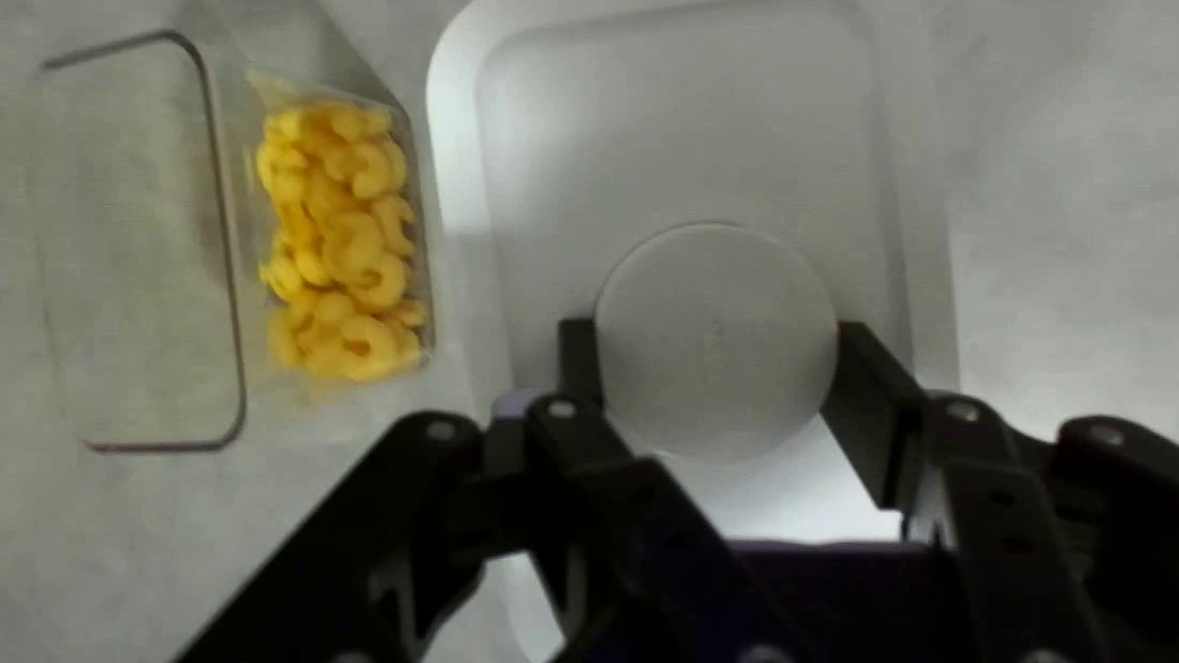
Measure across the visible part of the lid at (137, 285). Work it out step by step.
Real size: about 15.8 cm
Endpoints: (108, 44), (157, 449)
Size in pixels = sqrt((157 - 108)^2 + (449 - 44)^2) = 408 px
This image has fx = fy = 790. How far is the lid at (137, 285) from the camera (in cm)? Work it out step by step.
Distance = focal length * real size / size in pixels = 790 * 15.8 / 408 = 30.6 cm
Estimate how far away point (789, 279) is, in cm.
17.0
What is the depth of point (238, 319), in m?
0.294
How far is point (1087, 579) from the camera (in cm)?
11.8
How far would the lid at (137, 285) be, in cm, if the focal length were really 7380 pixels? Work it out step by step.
Distance = focal length * real size / size in pixels = 7380 * 15.8 / 408 = 285.8 cm
